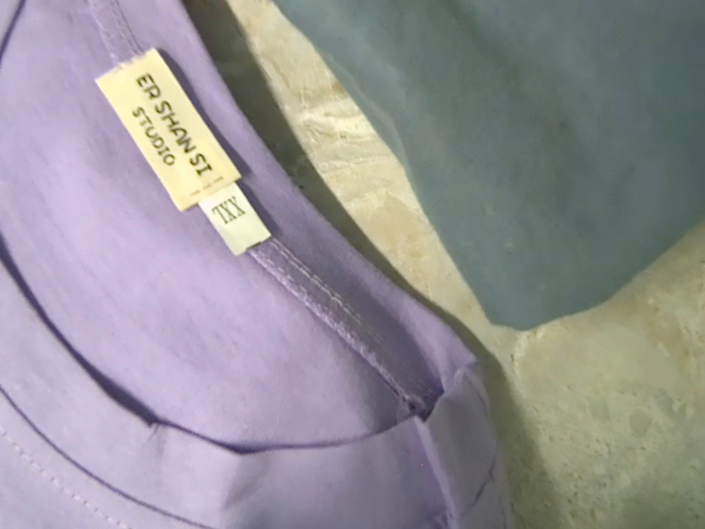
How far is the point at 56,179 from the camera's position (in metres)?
0.13

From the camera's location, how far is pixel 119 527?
0.13 meters

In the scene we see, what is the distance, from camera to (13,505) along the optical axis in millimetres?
132

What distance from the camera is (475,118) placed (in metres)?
0.12

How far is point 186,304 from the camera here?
13.0 centimetres

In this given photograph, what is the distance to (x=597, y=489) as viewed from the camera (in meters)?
0.13

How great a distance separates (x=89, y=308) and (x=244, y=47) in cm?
7.4

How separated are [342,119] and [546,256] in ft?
0.20

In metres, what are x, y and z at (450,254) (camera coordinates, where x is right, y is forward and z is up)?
(0.024, 0.129, 0.003)

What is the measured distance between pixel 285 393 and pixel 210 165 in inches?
2.20

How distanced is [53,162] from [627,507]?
0.17 meters

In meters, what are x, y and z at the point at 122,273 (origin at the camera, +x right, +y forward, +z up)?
(-0.058, 0.131, -0.001)

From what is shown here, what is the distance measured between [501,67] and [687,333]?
7.6 cm

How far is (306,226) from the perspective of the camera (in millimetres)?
129

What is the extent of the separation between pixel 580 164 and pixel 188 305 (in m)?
0.10

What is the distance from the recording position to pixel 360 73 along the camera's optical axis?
0.12 meters

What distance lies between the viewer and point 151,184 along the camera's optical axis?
0.424ft

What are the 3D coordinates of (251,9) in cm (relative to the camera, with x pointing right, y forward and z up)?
(-2.7, 13.2, 6.4)
